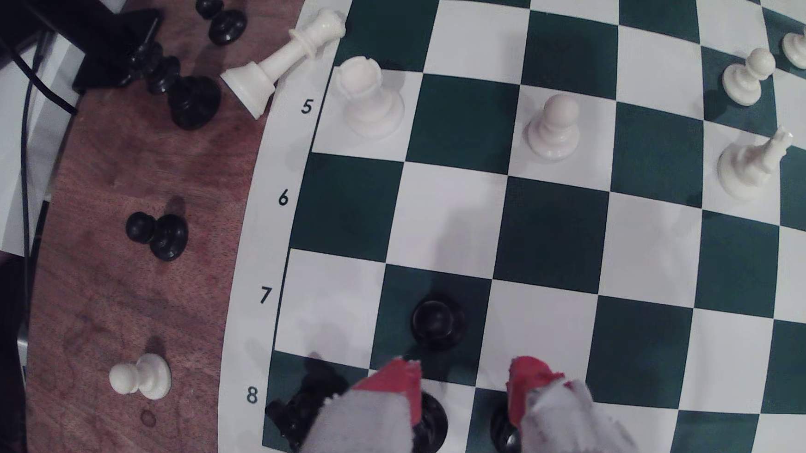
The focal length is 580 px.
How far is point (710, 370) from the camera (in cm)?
18.5
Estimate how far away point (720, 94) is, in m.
0.19
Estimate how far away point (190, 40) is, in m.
0.21
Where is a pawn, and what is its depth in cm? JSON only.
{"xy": [437, 321], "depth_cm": 17.9}
